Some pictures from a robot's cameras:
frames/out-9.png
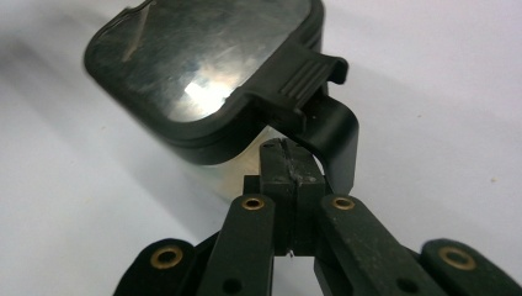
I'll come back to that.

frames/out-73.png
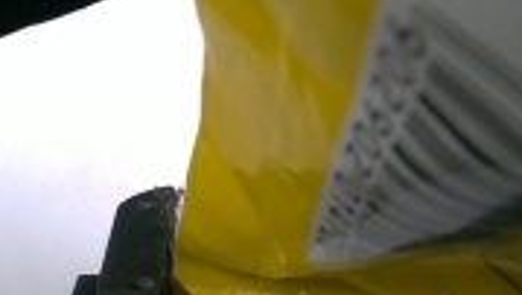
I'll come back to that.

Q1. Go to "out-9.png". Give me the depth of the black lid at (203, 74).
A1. 86 mm.

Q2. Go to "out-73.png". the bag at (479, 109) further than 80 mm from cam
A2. Nope.

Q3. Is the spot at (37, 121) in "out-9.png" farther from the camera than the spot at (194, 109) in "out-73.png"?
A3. Nope.

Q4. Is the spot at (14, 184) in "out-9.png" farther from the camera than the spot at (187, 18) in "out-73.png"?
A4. Nope.

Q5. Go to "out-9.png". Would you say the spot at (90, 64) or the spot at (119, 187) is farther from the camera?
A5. The spot at (119, 187).

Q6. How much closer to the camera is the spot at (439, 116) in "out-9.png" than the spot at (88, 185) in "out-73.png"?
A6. 128 mm.

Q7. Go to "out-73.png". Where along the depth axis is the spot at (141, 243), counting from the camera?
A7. 91 mm.

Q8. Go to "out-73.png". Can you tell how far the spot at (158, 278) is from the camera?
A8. 82 mm.

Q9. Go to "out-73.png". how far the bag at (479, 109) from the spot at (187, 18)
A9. 352 mm.

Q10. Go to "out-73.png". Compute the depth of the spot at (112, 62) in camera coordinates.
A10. 357 mm.

